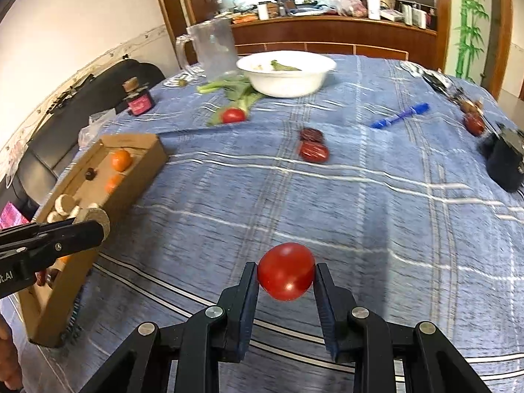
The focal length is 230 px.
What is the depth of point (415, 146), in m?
0.216
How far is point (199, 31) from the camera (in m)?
0.307
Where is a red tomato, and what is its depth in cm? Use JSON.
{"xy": [288, 267], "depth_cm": 10.8}
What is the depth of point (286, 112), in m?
0.293
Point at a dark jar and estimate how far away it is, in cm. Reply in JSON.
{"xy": [140, 100], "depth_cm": 38.4}
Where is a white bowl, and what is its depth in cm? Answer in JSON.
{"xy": [271, 83], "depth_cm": 29.0}
